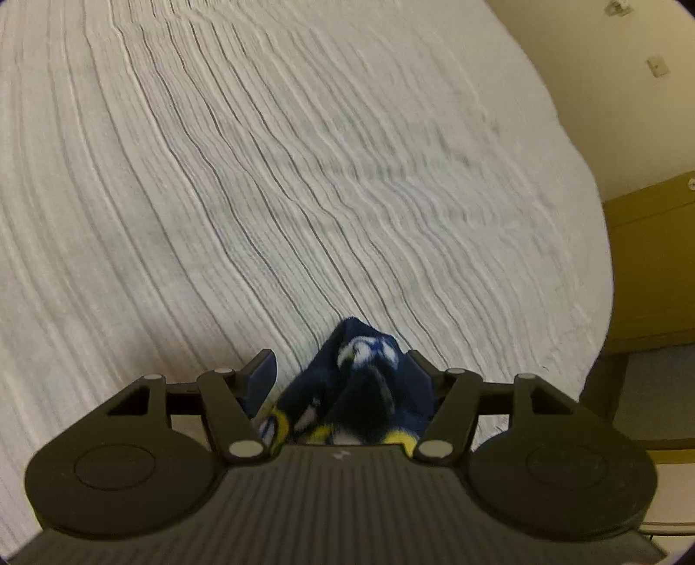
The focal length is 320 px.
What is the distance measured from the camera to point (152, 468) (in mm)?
50

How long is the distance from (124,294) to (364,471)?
15.3 cm

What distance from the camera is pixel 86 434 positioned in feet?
0.176

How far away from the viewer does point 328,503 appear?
0.048 meters

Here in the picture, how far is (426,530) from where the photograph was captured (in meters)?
0.041

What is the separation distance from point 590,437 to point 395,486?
0.048 meters

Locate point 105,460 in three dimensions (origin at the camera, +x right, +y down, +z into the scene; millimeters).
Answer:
(-49, 37, 48)

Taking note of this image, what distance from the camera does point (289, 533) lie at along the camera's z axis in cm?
4.1

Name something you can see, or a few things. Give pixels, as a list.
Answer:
- striped white bedspread (261, 195)
- navy patterned fleece (356, 383)

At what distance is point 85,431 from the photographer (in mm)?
55

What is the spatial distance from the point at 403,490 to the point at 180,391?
2.73 inches

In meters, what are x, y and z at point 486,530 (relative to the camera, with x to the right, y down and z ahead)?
(0.024, 0.040, 0.038)

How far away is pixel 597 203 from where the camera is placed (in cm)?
45.5

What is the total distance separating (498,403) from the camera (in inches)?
3.44
